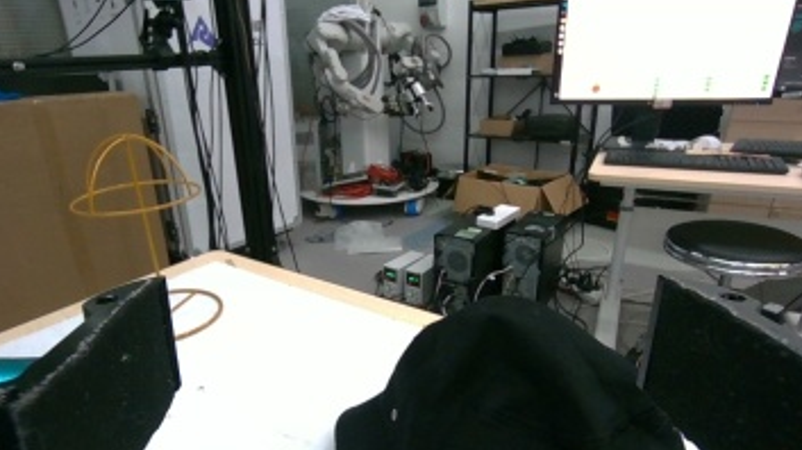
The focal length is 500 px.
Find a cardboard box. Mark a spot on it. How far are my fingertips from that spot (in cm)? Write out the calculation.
Where the fingertips would meet: at (393, 296), depth ≈ 11.2 cm
Cardboard box: at (532, 189), depth ≈ 258.5 cm
Forward = object depth - fingertip depth = 258.5 - 11.2 = 247.3 cm
Right of the fingertips ≈ 92.7 cm
Down from the fingertips ≈ -41.3 cm
Total distance = sqrt(forward^2 + right^2 + down^2) = sqrt(247.3^2 + 92.7^2 + (-41.3)^2) = 267.3 cm
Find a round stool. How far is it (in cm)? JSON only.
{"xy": [730, 248], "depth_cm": 123.6}
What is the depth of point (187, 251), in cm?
232.5
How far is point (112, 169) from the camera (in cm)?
202.9
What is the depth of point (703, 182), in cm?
124.1
